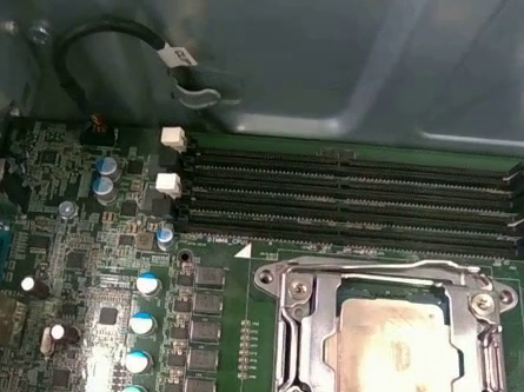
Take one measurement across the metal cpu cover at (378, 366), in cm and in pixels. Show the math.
Actual size ≈ 8.3 cm
Opposite edges: (274, 364), (504, 370)
Size in the image = sqrt((504 - 274)^2 + (370 - 364)^2) = 230 px
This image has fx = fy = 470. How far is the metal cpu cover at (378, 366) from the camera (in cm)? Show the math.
Distance from the camera = focal length * actual size / size in the image = 470 * 8.3 / 230 = 17.0 cm
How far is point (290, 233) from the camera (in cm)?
18.6
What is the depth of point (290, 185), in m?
0.192
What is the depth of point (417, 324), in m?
0.170
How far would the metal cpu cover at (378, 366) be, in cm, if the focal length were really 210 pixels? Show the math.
Distance from the camera = focal length * actual size / size in the image = 210 * 8.3 / 230 = 7.6 cm
